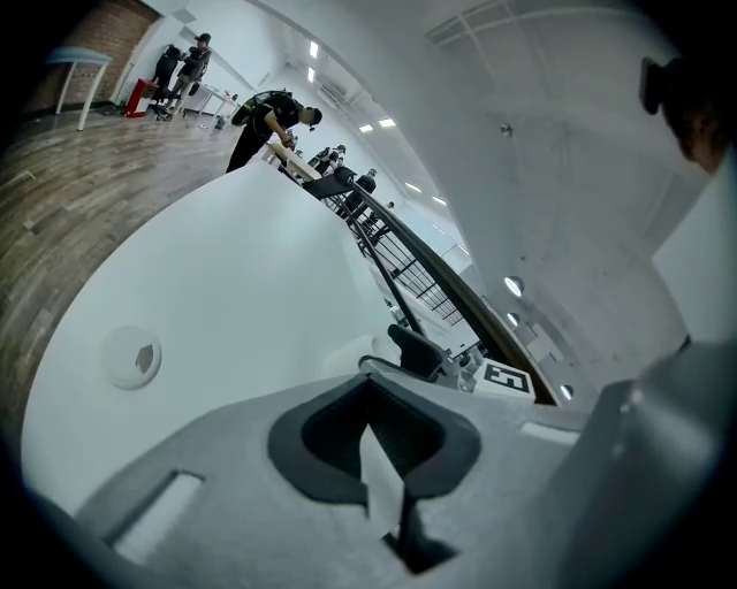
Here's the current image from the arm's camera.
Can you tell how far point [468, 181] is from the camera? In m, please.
2.66 m

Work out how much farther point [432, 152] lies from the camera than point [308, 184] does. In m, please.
0.83 m

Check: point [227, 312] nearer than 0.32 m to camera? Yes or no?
yes

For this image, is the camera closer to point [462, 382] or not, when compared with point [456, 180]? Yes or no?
yes

